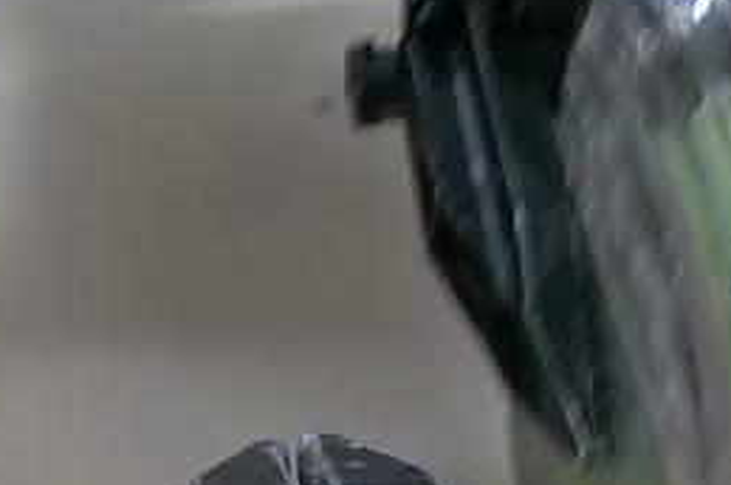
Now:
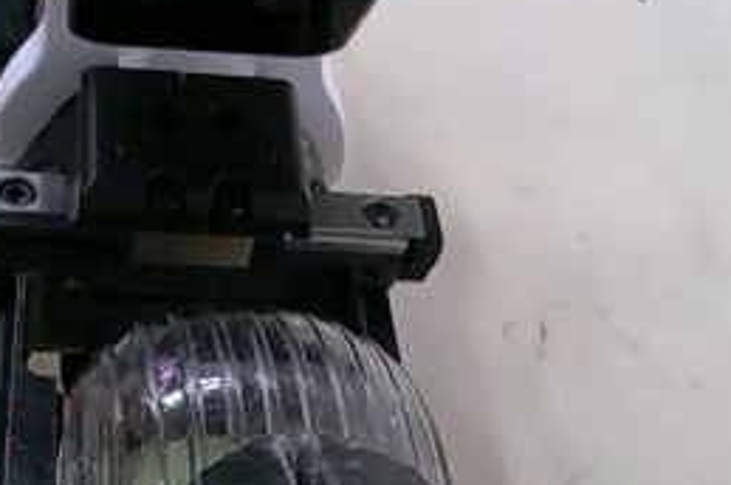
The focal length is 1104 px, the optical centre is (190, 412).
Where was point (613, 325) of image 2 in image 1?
out of view
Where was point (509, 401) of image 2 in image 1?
out of view
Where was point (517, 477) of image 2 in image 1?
out of view
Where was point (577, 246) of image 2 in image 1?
out of view
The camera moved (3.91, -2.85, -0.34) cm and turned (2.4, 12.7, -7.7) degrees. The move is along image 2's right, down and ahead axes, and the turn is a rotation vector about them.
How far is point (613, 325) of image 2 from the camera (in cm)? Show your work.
In image 1: out of view, so can't triangulate
Depth by eye ≈ 29.0 cm
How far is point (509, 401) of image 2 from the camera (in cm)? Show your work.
In image 1: out of view, so can't triangulate
Depth by eye ≈ 26.6 cm
